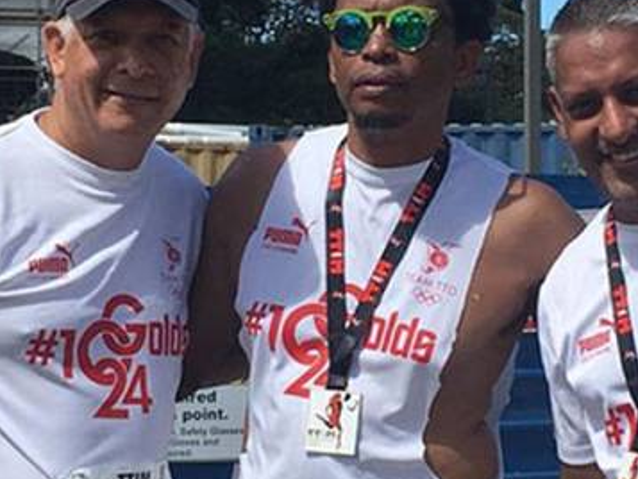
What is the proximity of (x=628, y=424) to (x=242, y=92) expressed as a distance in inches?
1028

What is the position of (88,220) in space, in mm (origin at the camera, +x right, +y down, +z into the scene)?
(-434, -35, 3059)

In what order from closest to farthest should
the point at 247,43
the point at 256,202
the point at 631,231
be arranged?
1. the point at 631,231
2. the point at 256,202
3. the point at 247,43

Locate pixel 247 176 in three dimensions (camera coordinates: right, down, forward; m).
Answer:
(-0.15, -0.14, 3.52)

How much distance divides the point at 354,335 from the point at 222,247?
16.0 inches

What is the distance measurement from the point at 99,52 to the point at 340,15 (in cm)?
55

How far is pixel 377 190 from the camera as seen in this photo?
10.9 feet

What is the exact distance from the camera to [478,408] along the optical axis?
3.28 m

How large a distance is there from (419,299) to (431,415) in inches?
9.2

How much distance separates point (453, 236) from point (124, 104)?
73cm

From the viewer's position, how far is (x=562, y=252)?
3311mm

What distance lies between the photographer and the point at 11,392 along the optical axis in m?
2.96

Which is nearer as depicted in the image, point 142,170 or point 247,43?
point 142,170

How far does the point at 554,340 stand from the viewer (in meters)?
3.02

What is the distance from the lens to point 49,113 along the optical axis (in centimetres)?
316

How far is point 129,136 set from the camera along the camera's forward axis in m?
3.08

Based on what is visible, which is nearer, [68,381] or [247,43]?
[68,381]

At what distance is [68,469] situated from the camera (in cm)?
296

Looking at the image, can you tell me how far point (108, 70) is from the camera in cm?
305

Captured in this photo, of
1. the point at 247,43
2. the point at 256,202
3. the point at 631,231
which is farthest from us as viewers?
the point at 247,43

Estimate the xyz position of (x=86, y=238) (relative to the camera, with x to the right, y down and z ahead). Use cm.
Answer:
(-44, 0, 305)

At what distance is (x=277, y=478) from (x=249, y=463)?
0.38ft

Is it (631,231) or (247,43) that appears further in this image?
(247,43)
